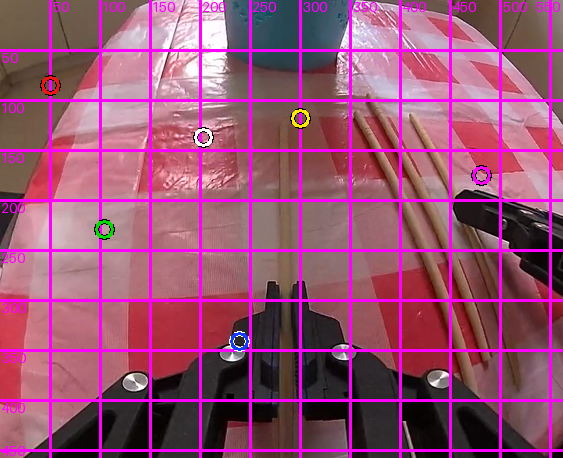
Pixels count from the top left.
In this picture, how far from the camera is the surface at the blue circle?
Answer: 0.087 m
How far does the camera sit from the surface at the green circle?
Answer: 0.138 m
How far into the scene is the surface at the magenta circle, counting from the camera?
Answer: 0.183 m
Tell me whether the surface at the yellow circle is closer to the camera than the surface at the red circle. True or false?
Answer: true
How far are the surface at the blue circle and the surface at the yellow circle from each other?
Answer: 0.151 m
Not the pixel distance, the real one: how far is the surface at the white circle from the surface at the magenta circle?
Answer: 0.188 m
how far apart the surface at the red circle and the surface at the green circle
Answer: 1.201 m
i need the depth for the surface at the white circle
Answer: 0.177 m
